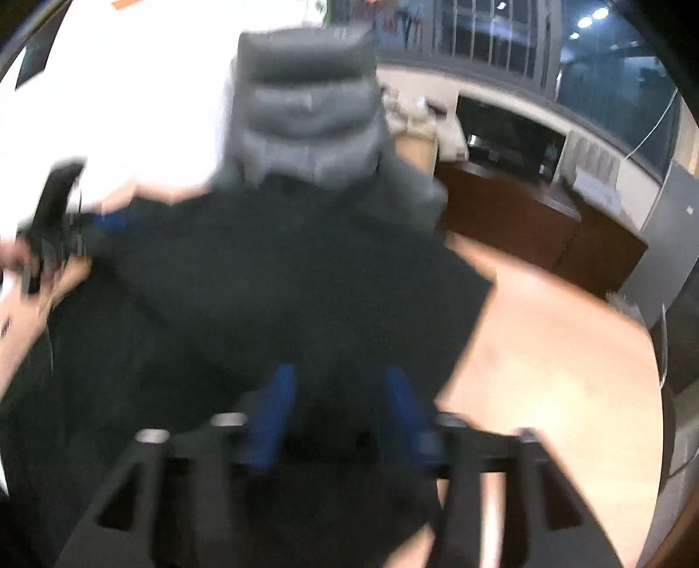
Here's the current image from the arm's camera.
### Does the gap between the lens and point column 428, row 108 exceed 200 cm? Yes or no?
No

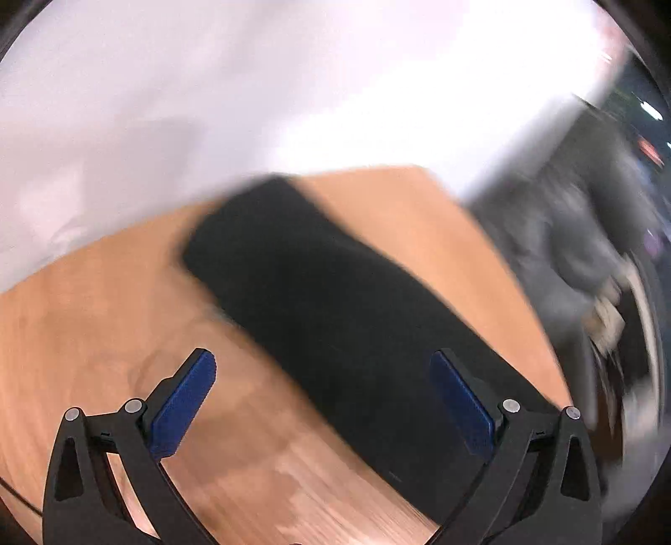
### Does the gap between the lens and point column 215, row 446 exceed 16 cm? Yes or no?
No

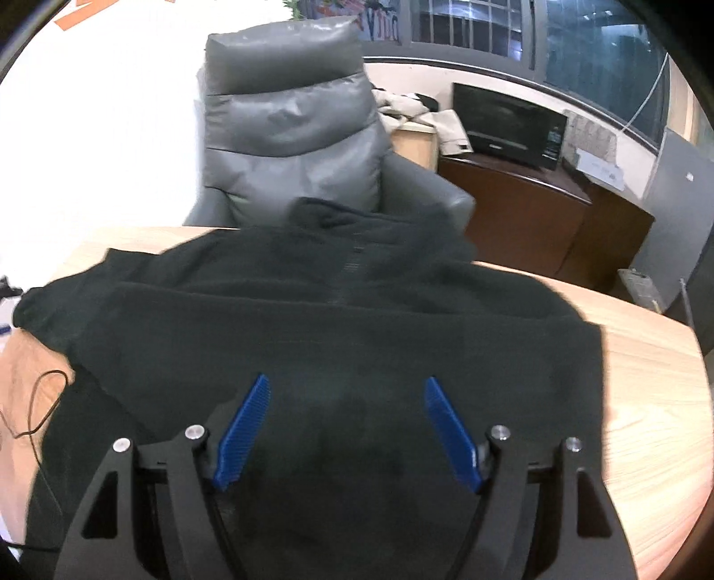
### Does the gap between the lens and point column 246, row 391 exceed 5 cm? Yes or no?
Yes

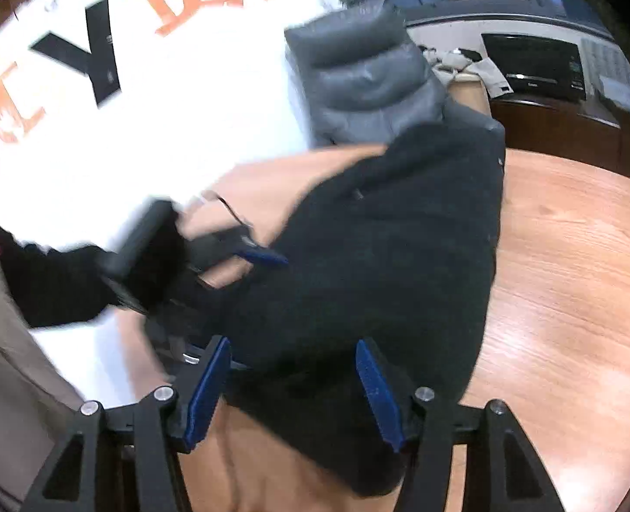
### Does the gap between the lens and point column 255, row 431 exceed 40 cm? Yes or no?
No

